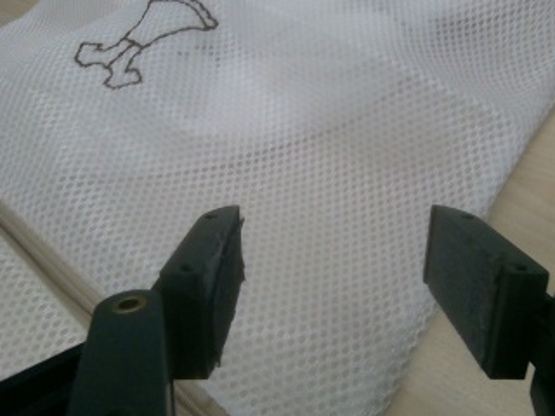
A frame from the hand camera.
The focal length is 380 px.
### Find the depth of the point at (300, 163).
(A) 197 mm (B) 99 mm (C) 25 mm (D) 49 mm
(A)

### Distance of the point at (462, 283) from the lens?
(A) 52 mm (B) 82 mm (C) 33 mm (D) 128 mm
(B)

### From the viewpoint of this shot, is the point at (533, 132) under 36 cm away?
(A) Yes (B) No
(A)

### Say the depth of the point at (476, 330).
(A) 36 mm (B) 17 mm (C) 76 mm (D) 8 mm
(C)

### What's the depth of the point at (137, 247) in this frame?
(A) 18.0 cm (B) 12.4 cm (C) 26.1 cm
(A)

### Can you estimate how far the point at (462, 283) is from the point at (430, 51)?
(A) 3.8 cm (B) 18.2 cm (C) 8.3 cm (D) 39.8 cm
(B)

